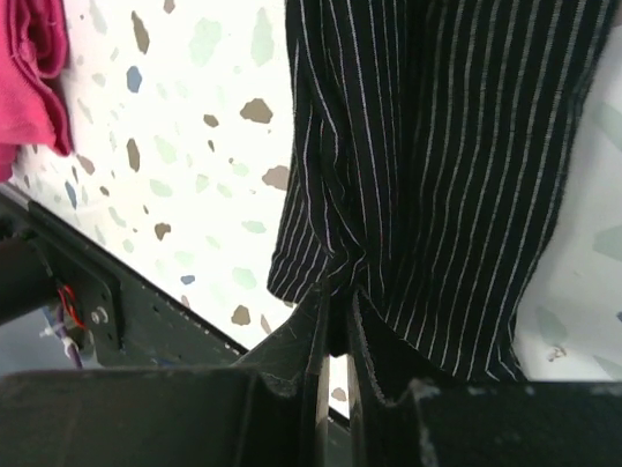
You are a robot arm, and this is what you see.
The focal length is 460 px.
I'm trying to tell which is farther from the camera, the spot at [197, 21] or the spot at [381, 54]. Probably the spot at [197, 21].
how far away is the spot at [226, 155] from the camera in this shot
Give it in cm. Maybe 22.2 centimeters.
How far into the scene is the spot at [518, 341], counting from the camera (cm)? Depth: 15.9 centimeters.
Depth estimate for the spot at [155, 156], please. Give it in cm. Estimated at 26.0 centimeters.
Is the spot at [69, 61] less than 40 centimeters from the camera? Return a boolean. True
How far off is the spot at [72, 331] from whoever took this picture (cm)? 42.6 centimeters or so.
